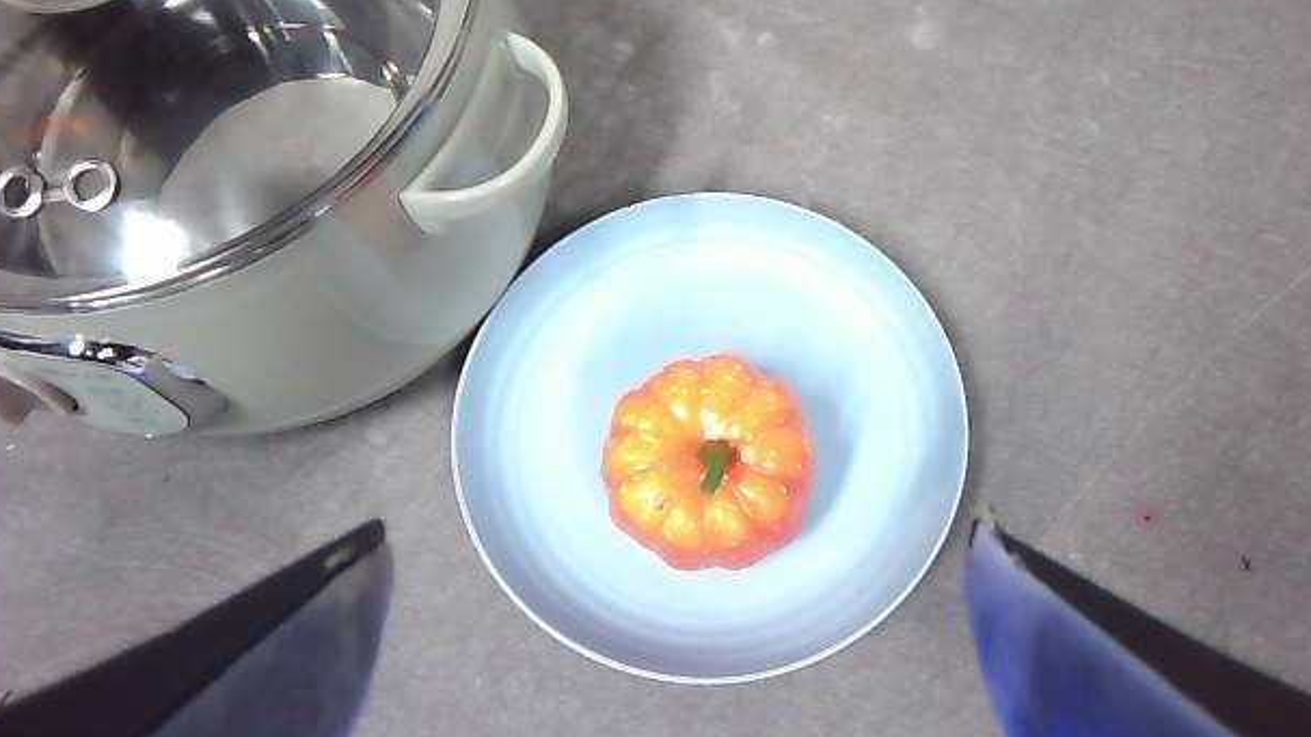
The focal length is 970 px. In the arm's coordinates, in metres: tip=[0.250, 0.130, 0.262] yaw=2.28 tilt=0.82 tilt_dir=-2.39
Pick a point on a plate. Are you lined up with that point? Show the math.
Plate: at (834, 338)
Spot straight below the gripper: (706, 724)
Gap right in the picture ≈ 0.055 m
Gap up in the picture ≈ 0.150 m
Picture right, in the arm's axes = (cos(yaw), sin(yaw)) = (cos(2.28), sin(2.28)) = (-0.651, 0.759)
Picture up, in the arm's axes = (-sin(yaw), cos(yaw)) = (-0.759, -0.651)
Move = gap right × picture right + gap up × picture up = 0.055 × (-0.651, 0.759) + 0.150 × (-0.759, -0.651) = (-0.150, -0.056) m
Target = tip + move = (0.250, 0.130) + (-0.150, -0.056) = (0.100, 0.074) m
Length of the move = √((-0.150)² + (-0.056)²) = 0.160 m
Lined up (within 0.02 m)? 0.160 ≥ 0.02, so no
